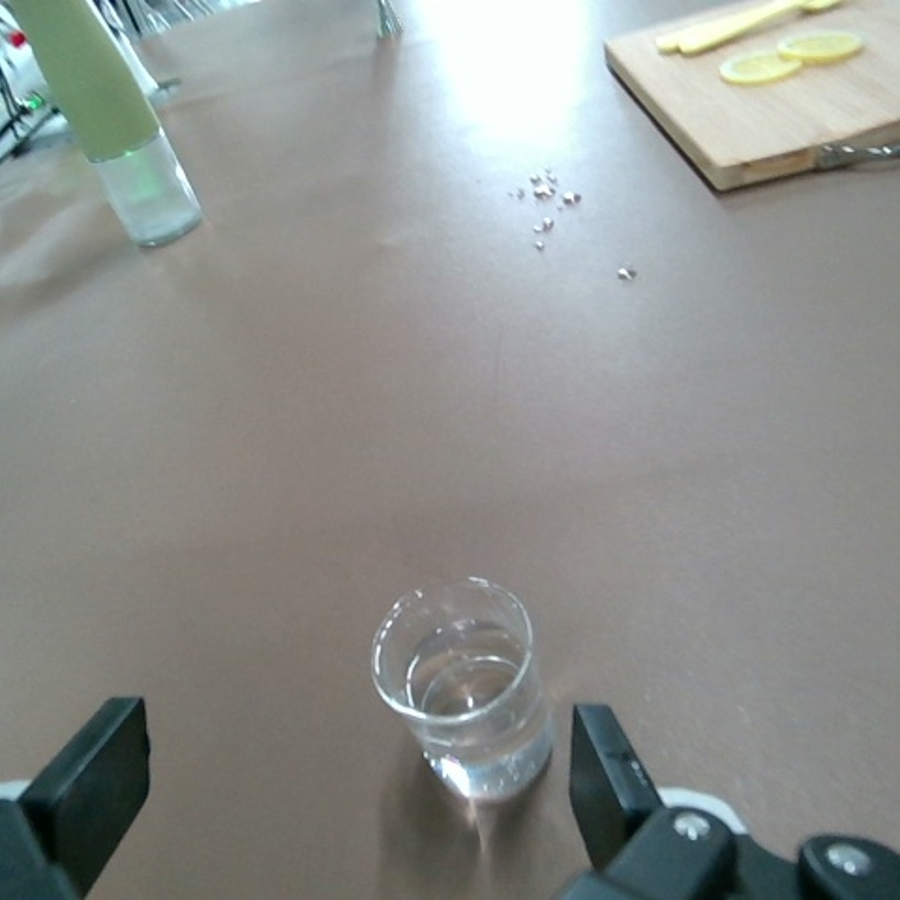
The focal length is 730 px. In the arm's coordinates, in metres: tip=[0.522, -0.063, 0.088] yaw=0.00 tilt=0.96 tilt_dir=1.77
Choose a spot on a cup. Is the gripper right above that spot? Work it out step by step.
Cup: at (452, 647)
Going straight down, the gripper lands at: (459, 851)
Gap right in the picture ≈ 0.002 m
Gap up in the picture ≈ 0.072 m
Picture right, in the arm's axes = (cos(yaw), sin(yaw)) = (cos(0.00), sin(0.00)) = (1.000, 0.000)
Picture up, in the arm's axes = (-sin(yaw), cos(yaw)) = (0.000, 1.000)
Move = gap right · picture right + gap up · picture up = 0.002 · (1.000, 0.000) + 0.072 · (0.000, 1.000) = (0.002, 0.072) m
Goal = tip + move = (0.522, -0.063) + (0.002, 0.072) = (0.524, 0.009) m
Distance to move = √(0.002² + 0.072²) = 0.072 m
Lined up (within 0.02 m)? 0.072 ≥ 0.02, so no
